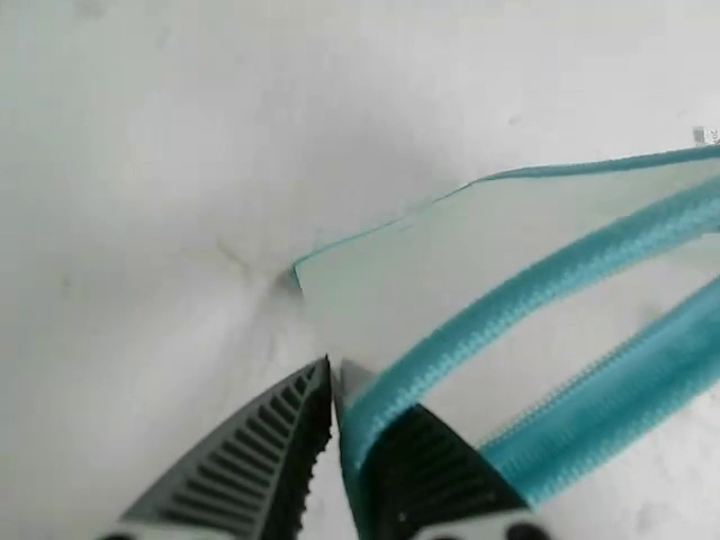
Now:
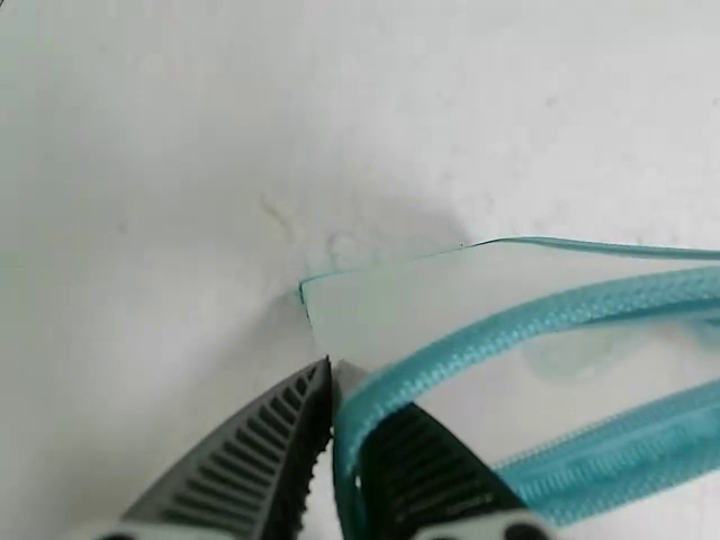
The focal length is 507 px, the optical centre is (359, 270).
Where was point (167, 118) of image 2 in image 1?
[124, 165]
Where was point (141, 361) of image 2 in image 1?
[99, 430]
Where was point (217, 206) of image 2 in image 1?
[180, 254]
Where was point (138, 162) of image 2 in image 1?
[94, 213]
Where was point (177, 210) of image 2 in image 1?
[136, 261]
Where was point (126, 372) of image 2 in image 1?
[83, 444]
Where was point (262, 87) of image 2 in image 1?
[224, 127]
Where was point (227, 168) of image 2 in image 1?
[189, 213]
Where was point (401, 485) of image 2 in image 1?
on the gripper
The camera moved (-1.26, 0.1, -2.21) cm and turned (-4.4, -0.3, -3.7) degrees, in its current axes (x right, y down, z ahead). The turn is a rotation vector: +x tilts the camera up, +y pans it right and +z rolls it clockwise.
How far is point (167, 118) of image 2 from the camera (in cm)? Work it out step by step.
Same point in image 1: (124, 165)
Lens distortion: small
With the camera's turn undone = (124, 165) rotated by (4.4, 0.3, 3.7) degrees = (131, 109)
Parallax in x = 131 - 167 = -36 px
Pixels from centre = 131 - 359 = -228 px
Depth = (focal length * move right - pixels from centre * move ahead) / parallax = (507 * (-1.26) - (-228) * (-2.21)) / (-36) = (-638.82 - 503.88) / (-36) = -1142.7 / (-36) = 31.7 cm
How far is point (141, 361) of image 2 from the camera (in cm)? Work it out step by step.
Same point in image 1: (99, 430)
Lens distortion: small
With the camera's turn undone = (99, 430) rotated by (4.4, 0.3, 3.7) degrees = (99, 371)
Parallax in x = 99 - 141 = -42 px
Pixels from centre = 99 - 359 = -260 px
Depth = (focal length * move right - pixels from centre * move ahead) / parallax = (507 * (-1.26) - (-260) * (-2.21)) / (-42) = (-638.82 - 574.6) / (-42) = -1213.42 / (-42) = 28.9 cm
